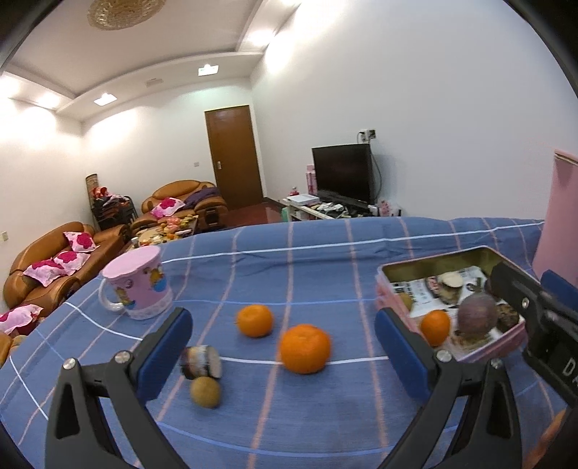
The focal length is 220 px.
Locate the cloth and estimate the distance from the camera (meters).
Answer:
(325, 259), 0.310 meters

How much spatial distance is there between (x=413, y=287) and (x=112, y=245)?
313.5cm

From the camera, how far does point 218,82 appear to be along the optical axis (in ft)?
11.10

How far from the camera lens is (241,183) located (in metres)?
4.27

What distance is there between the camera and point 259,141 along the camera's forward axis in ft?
13.17

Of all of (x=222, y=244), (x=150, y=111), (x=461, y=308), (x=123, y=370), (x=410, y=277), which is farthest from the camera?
(x=150, y=111)

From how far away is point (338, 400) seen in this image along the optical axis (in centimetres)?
14.2

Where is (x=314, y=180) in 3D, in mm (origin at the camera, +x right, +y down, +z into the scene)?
(337, -697, 2244)

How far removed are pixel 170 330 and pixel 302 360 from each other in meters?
0.12

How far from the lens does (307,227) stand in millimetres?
345

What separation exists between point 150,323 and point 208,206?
3.08 meters

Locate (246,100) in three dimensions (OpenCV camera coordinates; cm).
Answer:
(-72.3, -296.3, 372.0)

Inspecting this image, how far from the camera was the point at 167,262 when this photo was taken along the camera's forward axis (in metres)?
0.38

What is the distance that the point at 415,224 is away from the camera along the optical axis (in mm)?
300

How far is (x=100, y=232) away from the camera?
8.835ft

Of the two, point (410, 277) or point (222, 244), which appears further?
point (222, 244)

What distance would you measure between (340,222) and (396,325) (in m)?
0.26

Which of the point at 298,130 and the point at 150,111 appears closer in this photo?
the point at 298,130
